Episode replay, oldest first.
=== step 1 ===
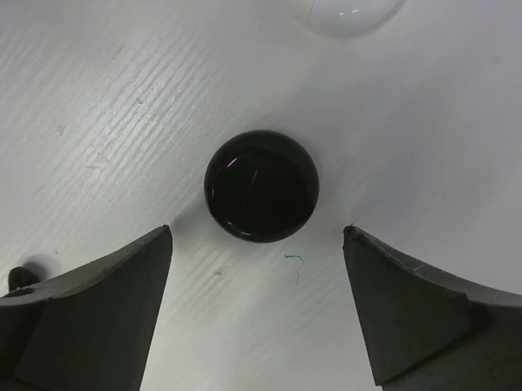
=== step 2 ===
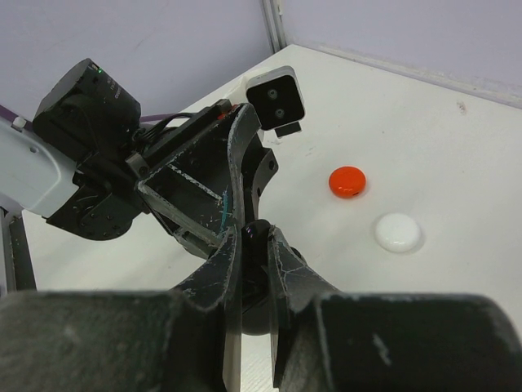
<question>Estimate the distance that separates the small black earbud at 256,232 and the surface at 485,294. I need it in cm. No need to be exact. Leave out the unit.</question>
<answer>29</answer>
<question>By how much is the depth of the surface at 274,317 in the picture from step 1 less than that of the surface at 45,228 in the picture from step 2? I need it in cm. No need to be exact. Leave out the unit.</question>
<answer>38</answer>
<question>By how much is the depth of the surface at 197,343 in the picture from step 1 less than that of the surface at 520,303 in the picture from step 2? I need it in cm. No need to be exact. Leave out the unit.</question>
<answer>12</answer>
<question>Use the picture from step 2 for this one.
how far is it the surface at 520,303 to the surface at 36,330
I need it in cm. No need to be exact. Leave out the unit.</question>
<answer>38</answer>
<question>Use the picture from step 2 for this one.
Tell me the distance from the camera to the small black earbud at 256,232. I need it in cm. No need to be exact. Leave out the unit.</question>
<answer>14</answer>
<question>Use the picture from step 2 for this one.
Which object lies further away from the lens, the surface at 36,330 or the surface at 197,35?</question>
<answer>surface at 197,35</answer>
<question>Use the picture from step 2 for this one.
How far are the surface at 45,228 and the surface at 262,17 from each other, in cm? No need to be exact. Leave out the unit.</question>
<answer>65</answer>
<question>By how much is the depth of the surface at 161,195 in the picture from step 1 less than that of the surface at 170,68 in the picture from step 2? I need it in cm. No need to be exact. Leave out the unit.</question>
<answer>54</answer>
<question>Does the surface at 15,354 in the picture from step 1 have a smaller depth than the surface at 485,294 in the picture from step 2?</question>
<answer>yes</answer>
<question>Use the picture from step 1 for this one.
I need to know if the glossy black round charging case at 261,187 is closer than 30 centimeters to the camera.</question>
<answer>yes</answer>
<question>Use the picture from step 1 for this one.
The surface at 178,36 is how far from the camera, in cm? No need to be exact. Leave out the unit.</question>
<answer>13</answer>
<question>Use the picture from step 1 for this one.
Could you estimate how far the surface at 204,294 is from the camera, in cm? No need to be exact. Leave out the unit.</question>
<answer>16</answer>
